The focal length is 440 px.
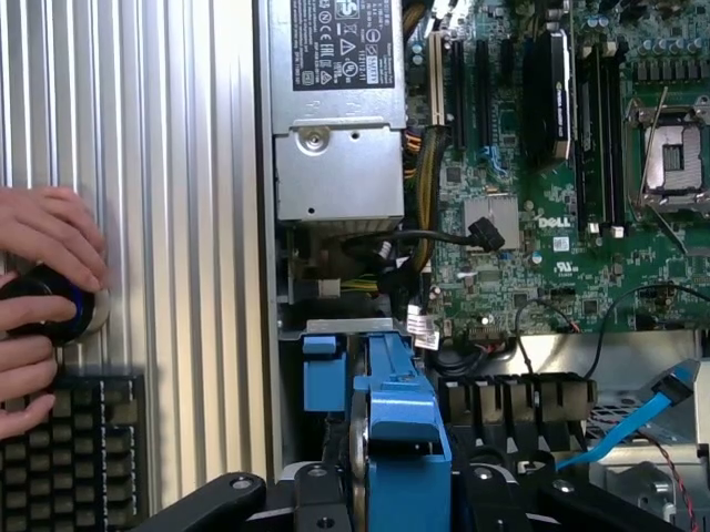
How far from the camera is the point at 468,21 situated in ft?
1.20

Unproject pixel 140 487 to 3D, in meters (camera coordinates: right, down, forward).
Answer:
(-0.182, 0.184, 0.367)

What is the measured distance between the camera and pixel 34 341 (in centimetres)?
31.8

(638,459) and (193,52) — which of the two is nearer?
(638,459)

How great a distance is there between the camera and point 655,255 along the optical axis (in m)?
0.36

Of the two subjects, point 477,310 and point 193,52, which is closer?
point 477,310

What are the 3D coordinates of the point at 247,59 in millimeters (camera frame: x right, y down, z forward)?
(-95, -190, 388)

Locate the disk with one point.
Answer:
[394, 417]

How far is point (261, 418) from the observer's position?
0.39 m

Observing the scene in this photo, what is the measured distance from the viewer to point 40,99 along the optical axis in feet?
1.28

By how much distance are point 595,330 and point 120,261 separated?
16.41 inches

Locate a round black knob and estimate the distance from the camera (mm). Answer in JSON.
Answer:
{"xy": [75, 324], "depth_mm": 353}

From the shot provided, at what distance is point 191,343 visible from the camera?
1.271 feet

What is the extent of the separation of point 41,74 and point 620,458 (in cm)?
55.7

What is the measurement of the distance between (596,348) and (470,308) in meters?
0.12

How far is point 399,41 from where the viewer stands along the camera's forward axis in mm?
217

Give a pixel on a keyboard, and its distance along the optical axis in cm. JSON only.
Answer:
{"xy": [67, 442], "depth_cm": 35.1}

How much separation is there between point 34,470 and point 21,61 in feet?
1.17

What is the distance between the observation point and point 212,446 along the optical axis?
1.268 ft

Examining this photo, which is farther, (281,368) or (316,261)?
(316,261)
